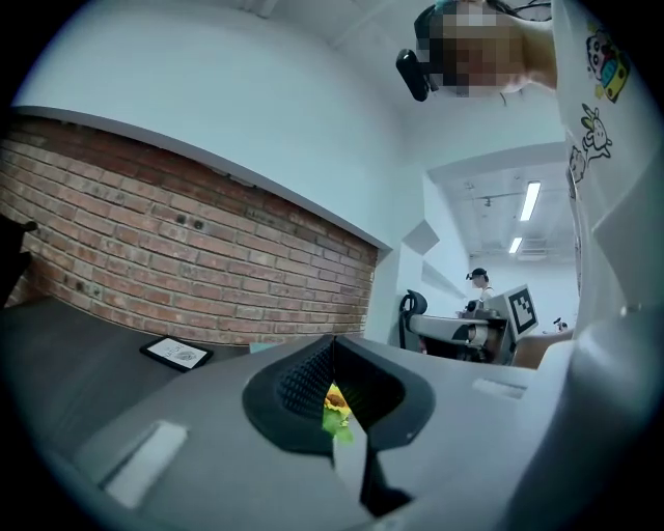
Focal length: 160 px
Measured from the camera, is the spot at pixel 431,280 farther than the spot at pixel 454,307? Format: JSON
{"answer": false}
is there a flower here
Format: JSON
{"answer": true}
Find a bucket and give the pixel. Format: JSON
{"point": null}
